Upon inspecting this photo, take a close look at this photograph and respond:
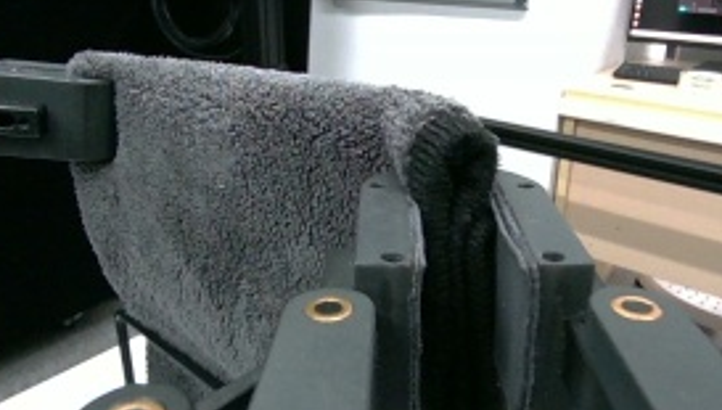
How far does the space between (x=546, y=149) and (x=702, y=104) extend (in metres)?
0.414

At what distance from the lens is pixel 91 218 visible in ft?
0.654

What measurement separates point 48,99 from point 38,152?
1.7cm

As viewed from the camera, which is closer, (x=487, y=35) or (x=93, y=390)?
(x=93, y=390)

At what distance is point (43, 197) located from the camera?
4.656 feet

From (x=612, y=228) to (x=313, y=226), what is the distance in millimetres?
1390

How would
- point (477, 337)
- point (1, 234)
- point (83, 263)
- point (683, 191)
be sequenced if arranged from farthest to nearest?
1. point (83, 263)
2. point (1, 234)
3. point (683, 191)
4. point (477, 337)

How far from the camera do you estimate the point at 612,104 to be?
1229 mm

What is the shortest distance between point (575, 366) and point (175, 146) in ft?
0.418

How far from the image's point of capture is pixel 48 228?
4.766ft

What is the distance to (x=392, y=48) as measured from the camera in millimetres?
1563

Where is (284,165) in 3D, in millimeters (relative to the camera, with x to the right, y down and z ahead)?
(-17, -9, 127)

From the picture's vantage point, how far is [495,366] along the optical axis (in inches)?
3.61

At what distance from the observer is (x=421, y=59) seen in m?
1.514

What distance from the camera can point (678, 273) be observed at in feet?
4.213

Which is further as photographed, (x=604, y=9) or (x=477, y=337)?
(x=604, y=9)

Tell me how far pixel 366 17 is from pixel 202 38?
445 mm

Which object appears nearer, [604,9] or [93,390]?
[93,390]

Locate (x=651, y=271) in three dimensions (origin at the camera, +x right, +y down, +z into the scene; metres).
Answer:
(0.690, 0.157, 1.326)

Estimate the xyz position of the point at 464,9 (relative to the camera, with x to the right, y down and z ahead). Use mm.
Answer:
(256, -485, 1391)

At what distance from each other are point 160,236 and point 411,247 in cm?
11.9

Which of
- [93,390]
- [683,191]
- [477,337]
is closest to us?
[477,337]

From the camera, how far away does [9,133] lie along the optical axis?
164mm
